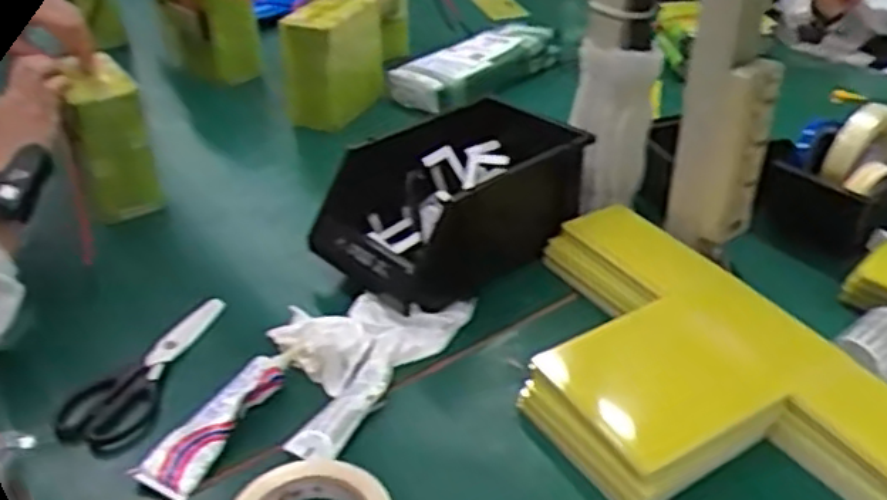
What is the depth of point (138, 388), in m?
0.71
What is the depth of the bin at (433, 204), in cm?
85.9
